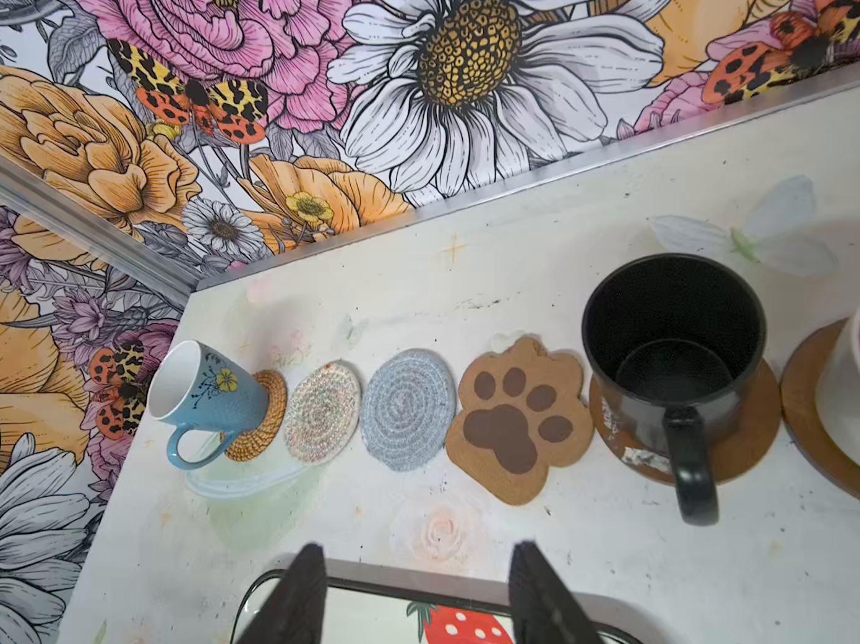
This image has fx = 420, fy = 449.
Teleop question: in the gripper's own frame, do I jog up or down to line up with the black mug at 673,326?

Down.

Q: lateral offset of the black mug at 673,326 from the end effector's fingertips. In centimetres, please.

17.3 cm to the right.

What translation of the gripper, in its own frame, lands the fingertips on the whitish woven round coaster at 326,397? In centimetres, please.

9.3 cm to the left, then 18.1 cm down, then 31.4 cm forward.

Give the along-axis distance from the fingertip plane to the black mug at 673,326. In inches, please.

7.2 in.

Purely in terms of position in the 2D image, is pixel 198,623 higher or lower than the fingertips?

Lower.

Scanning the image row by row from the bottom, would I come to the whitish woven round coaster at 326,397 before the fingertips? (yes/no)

No.

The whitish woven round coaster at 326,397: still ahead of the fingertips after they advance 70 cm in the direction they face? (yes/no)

No.

